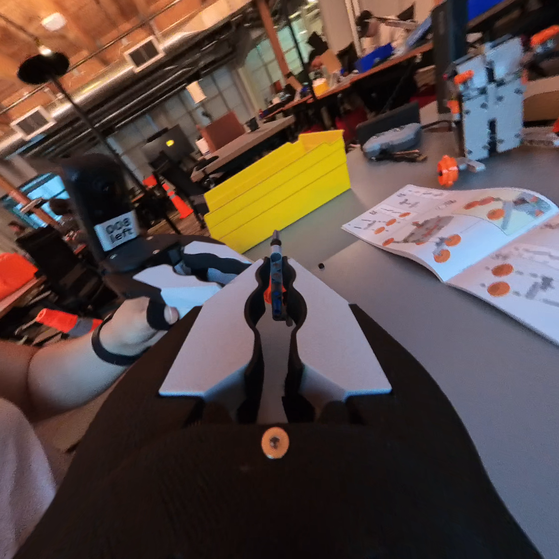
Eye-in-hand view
Given point (438, 100) and point (84, 332), return the one farther from the camera. Answer in a sentence.
From the camera's viewpoint, the farther of point (438, 100) and point (84, 332) is point (84, 332).
Could you estimate how far point (34, 125) is from the camera? Answer in a sentence.
From where the picture was taken, point (34, 125) is about 4588 mm away.
How far away does point (75, 397) sit from the point where this was shot? Answer in a sentence.
Measured from the camera, point (75, 397) is 302 mm away.
Quick one: depth of point (3, 10)? Answer in a sentence.
The camera is separated from point (3, 10) by 3197 mm.
Can you tell if point (414, 341) is more than 300 mm away from the camera? Return a boolean.
False
camera to point (67, 274) distance pls
Answer in a sentence.
The depth of point (67, 274) is 2025 mm.
how far away is point (75, 397) from point (67, 274)
Answer in a sentence.
The Euclidean distance from point (67, 274) to point (75, 397) measures 2334 mm.
How far is point (84, 332) to point (34, 125)? Answer in a sentence.
The 3D distance between point (84, 332) and point (34, 125) comes to 6277 mm.
